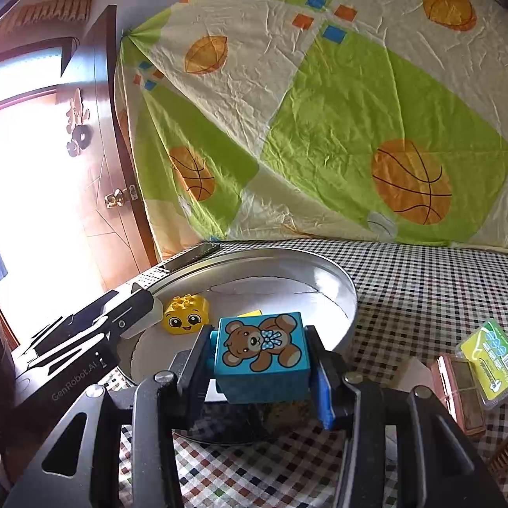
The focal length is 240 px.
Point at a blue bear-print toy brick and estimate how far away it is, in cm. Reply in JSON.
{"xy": [262, 355], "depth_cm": 9.2}
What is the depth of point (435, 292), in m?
0.27
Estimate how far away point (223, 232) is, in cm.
61.2
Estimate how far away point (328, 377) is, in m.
0.07
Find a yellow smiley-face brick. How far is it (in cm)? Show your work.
Location: (186, 314)
Opposite edges: (185, 294), (185, 333)
Apparent size = 333 - 294 = 39 px
True size ~ 5.1 cm
Distance = focal length * true size / apparent size = 240 * 5.1 / 39 = 31.4 cm
